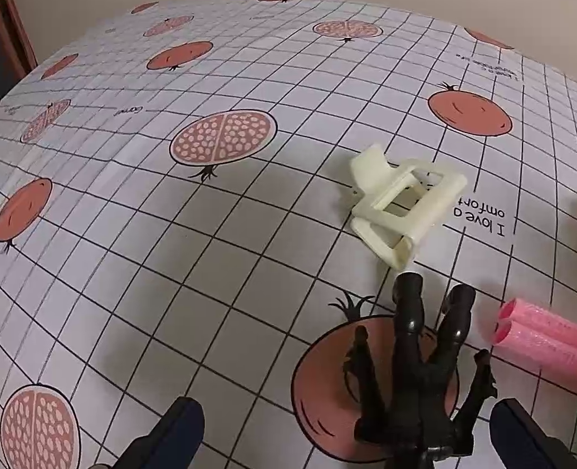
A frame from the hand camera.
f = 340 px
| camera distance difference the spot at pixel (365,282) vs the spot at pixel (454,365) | 0.042 m. |
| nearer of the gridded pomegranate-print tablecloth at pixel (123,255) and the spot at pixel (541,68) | The gridded pomegranate-print tablecloth at pixel (123,255). |
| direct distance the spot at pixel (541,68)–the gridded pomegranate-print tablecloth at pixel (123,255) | 0.450 m. |
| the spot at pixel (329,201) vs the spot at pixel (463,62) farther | The spot at pixel (463,62). |
